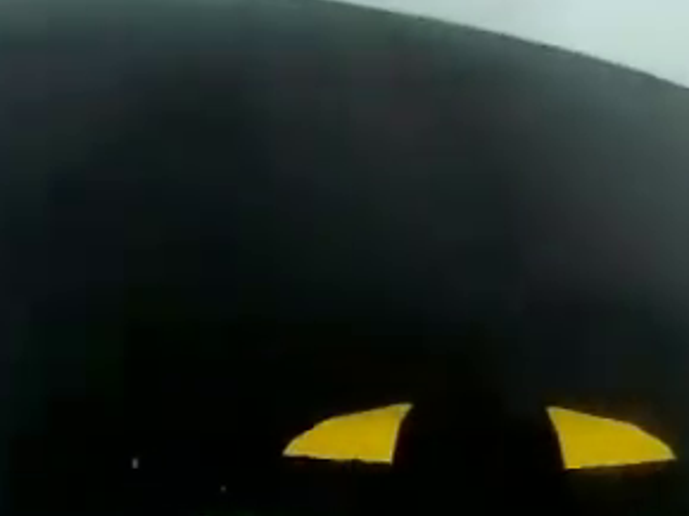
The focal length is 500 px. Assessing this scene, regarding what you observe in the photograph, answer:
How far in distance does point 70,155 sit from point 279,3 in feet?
0.77

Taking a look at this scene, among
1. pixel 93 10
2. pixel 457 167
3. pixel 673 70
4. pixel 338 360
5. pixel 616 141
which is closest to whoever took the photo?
pixel 338 360

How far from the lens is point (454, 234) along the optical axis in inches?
7.62

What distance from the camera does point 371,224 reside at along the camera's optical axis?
0.19 meters

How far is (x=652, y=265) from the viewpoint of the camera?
0.20 m

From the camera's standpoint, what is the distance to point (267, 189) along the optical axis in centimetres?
18.9

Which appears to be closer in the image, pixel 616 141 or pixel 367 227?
pixel 367 227

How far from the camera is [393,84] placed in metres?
0.28

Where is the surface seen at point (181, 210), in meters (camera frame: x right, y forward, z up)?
(-0.058, 0.170, 0.015)

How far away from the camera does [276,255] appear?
0.543ft

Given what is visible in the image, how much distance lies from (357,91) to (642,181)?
18.3 centimetres

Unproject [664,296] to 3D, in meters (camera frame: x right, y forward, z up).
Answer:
(0.138, 0.190, -0.021)

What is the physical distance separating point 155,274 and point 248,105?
11.1 centimetres

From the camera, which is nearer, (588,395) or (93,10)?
(588,395)

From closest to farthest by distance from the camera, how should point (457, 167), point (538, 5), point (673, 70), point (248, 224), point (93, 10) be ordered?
point (248, 224) < point (457, 167) < point (93, 10) < point (538, 5) < point (673, 70)

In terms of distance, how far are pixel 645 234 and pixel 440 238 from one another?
0.12 m

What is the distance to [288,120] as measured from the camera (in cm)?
22.8

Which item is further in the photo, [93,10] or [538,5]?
[538,5]

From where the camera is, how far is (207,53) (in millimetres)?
258

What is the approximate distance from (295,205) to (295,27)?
0.19 m

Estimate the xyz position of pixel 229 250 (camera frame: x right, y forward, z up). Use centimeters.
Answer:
(-3.8, 16.3, 0.1)

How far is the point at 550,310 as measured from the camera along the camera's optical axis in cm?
17.3

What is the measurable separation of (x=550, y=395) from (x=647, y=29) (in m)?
0.52
